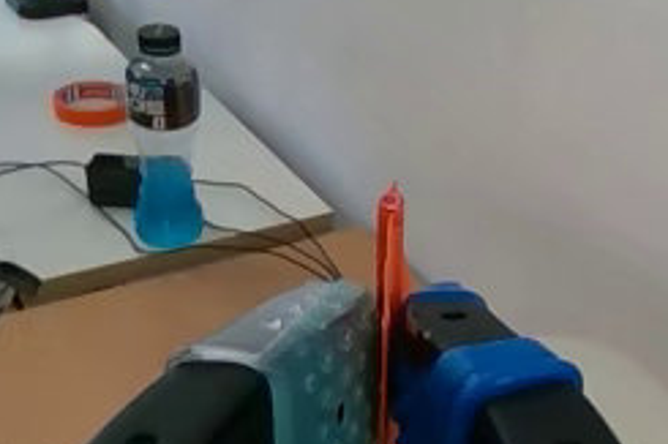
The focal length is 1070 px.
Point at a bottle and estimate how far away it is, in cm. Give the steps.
Location: (162, 88)
Opposite edges: (161, 25), (166, 246)
Size in pixels = √((166 − 161)² + (246 − 25)²) = 221 px
Physical size ≈ 22.6 cm
Distance from the camera = focal length × physical size ÷ size in pixels = 1070 × 22.6 ÷ 221 = 109.4 cm
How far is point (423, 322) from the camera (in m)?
0.117
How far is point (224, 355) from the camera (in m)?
0.104
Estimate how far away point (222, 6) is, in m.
1.344
